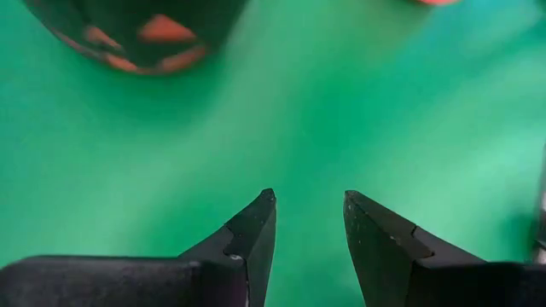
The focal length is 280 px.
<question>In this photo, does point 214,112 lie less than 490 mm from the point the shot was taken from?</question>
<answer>Yes.</answer>
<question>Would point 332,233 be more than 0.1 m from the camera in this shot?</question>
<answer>Yes.</answer>
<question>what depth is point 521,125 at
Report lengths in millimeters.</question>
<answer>Estimated at 409 mm.</answer>
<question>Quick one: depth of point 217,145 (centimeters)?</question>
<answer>Maybe 24.0 cm.</answer>
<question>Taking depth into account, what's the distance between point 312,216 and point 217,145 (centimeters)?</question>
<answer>Somewhere around 10.9 cm.</answer>
